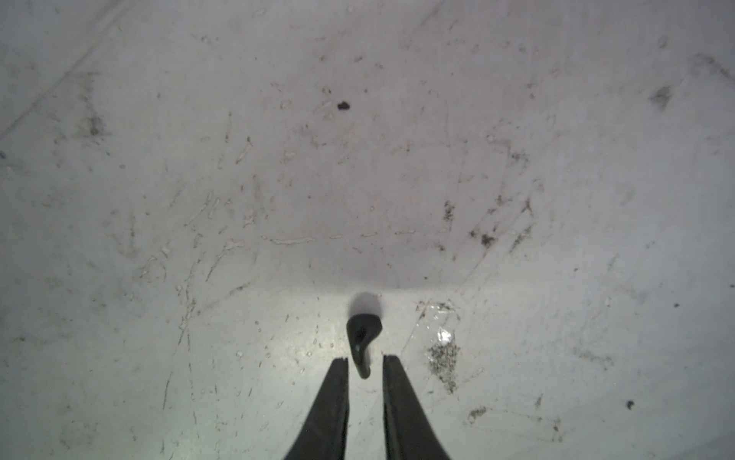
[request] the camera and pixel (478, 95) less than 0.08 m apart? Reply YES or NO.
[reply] NO
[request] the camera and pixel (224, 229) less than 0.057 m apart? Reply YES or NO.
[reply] NO
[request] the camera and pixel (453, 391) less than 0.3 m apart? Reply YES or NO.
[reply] YES
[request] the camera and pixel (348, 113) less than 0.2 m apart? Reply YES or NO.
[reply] YES
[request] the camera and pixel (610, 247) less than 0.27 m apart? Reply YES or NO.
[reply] YES
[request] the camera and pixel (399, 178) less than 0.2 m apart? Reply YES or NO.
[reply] YES
